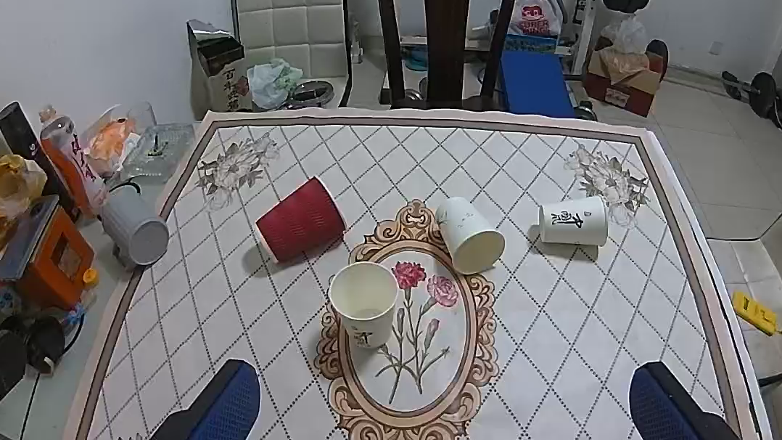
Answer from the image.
> Is the list [the red cup at pixel x=307, y=219, the plain white cup at pixel x=473, y=242] already sorted by image x from largest to smallest, with x growing rightward?
no
> Does a tool sliding straight from the white paper cup at pixel x=577, y=219 to the red cup at pixel x=307, y=219 move toward the image's left edge?
yes
> If the robot turns its camera a little to the left, does the white paper cup at pixel x=577, y=219 move toward the middle of the view?
no
